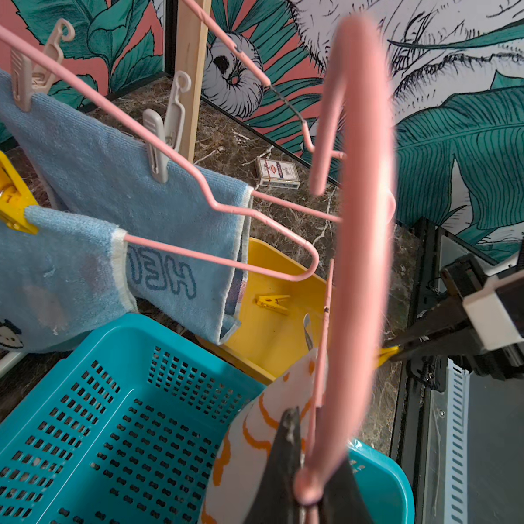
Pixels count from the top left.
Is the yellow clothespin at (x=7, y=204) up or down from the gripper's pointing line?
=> Move up.
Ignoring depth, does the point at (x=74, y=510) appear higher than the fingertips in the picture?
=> No.
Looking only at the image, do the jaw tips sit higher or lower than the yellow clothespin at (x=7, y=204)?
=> The jaw tips are lower in the image.
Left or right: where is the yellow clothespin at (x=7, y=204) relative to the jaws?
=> Left, I think.
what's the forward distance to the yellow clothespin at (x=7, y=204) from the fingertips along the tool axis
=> Approximately 90 millimetres.
